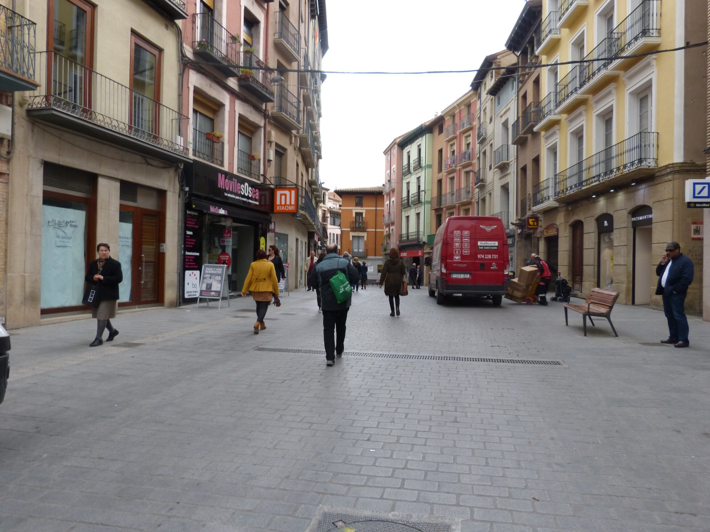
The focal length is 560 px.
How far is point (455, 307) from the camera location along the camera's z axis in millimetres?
17750

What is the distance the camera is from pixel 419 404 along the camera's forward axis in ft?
17.7

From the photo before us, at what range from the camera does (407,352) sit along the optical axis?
8516 mm

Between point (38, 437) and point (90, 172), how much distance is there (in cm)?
932

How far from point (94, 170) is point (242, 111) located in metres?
8.83

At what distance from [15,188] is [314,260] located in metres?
16.4

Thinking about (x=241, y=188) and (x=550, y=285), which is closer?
(x=241, y=188)

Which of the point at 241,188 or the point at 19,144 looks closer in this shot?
the point at 19,144

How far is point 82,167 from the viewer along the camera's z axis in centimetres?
1185

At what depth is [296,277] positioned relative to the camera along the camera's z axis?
29.7 meters

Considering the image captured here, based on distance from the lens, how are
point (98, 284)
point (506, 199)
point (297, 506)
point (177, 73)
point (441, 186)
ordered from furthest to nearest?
1. point (441, 186)
2. point (506, 199)
3. point (177, 73)
4. point (98, 284)
5. point (297, 506)

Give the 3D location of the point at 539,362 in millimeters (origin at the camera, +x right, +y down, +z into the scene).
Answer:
(2537, 1333, 7680)

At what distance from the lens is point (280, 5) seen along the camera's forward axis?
2448 cm

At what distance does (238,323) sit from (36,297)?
3.87 metres

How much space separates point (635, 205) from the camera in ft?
59.1

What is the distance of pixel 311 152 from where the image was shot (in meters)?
32.6

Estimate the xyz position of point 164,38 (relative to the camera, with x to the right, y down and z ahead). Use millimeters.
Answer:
(-5085, -6084, 14898)

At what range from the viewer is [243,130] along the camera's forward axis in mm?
21109

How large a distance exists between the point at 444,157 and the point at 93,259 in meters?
43.1

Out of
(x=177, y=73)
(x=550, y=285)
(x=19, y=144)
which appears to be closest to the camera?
(x=19, y=144)

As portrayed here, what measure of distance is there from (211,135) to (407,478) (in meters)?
16.3

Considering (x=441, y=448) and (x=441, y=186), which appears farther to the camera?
(x=441, y=186)

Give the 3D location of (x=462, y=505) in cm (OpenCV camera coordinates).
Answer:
(62, 137, 319)
